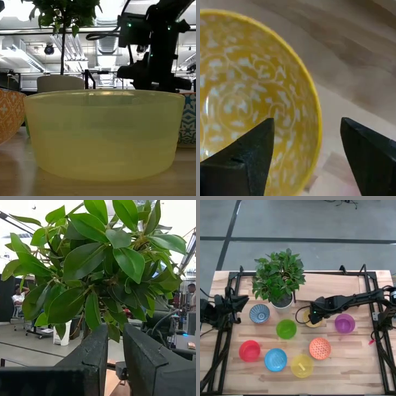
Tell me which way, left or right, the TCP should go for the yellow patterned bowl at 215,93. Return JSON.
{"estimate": "left"}
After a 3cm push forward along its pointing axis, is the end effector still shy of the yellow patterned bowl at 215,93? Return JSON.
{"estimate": true}
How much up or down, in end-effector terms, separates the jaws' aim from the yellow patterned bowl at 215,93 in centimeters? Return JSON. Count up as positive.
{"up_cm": 0.8}
